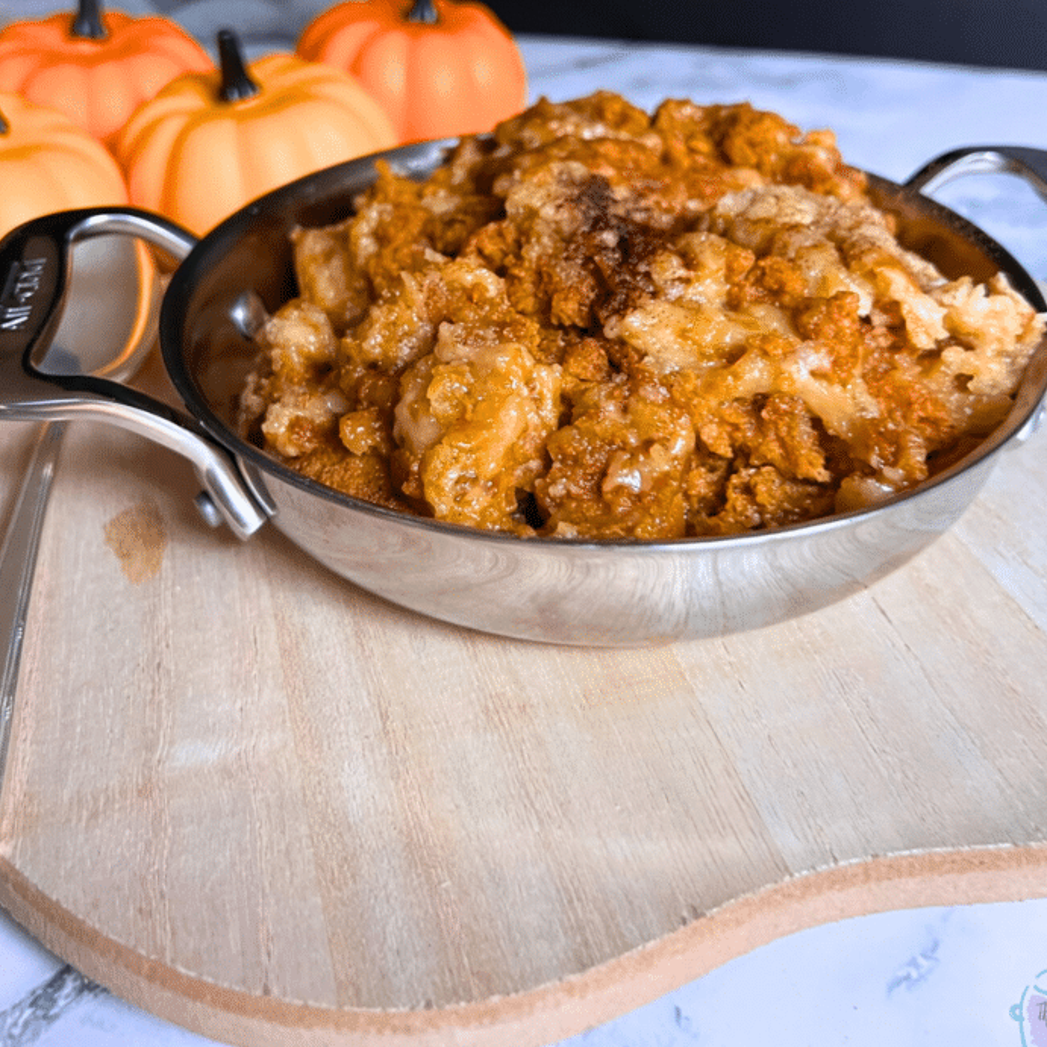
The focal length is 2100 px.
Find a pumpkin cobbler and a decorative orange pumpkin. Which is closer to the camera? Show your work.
Pumpkin cobbler: at (631, 334), depth ≈ 37.9 cm
Decorative orange pumpkin: at (244, 134), depth ≈ 53.9 cm
Depths: 37.9 < 53.9
Closer to the camera: pumpkin cobbler
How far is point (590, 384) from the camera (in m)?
0.380
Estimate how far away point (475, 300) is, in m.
0.394
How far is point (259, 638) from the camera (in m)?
0.388
